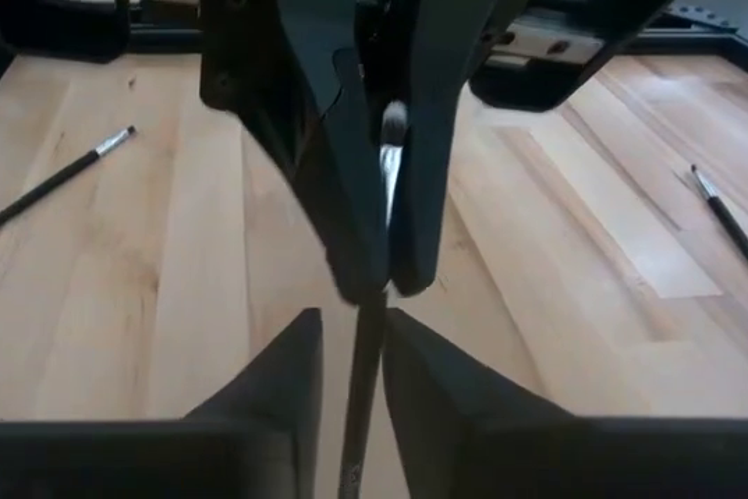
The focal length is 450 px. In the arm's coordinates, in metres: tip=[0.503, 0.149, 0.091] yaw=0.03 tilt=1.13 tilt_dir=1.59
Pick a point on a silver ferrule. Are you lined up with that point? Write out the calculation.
Silver ferrule: at (392, 151)
Going straight down, the gripper lands at: (354, 327)
Offset right in the picture ≈ 0.005 m
Offset up in the picture ≈ 0.020 m
Picture right, in the arm's axes = (cos(yaw), sin(yaw)) = (cos(0.03), sin(0.03)) = (1.000, 0.030)
Picture up, in the arm's axes = (-sin(yaw), cos(yaw)) = (-0.030, 1.000)
Move = offset right × picture right + offset up × picture up = 0.005 × (1.000, 0.030) + 0.020 × (-0.030, 1.000) = (0.004, 0.020) m
New position = tip + move = (0.503, 0.149) + (0.004, 0.020) = (0.507, 0.169) m
Length of the move = √(0.004² + 0.020²) = 0.02040 m
Lined up (within 0.02 m)? 0.02040 ≥ 0.02, so no
